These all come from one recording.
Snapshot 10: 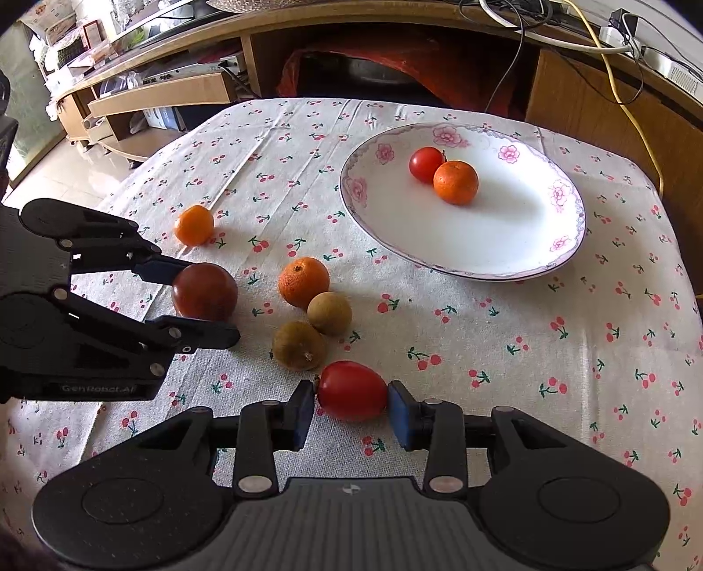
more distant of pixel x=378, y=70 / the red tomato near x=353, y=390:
Pixel x=378, y=70.
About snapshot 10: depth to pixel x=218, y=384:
17.9 cm.
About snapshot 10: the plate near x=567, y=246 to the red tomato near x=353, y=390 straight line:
15.9 cm.
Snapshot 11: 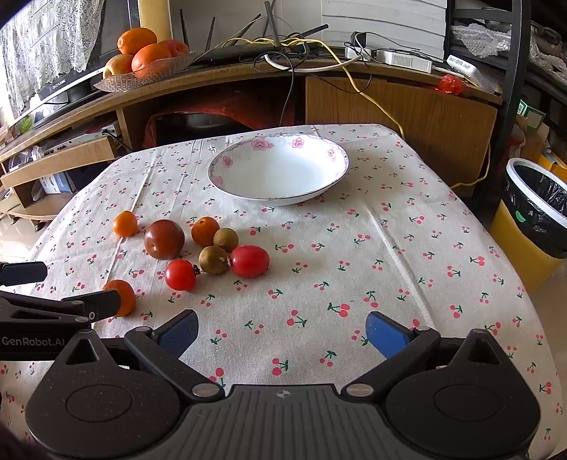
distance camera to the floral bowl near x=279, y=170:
35.8 cm.
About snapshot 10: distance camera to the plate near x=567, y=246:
17.3 cm.
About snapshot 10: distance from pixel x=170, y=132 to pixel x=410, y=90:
67.2 cm.
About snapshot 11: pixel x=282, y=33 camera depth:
57.5 cm.
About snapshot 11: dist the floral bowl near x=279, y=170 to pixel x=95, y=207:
29.7 cm.
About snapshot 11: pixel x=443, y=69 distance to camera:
43.3 cm.
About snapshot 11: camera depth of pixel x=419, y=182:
32.8 cm.
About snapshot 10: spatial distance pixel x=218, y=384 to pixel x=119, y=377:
7.9 cm.
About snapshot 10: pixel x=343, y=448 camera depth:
15.6 cm.
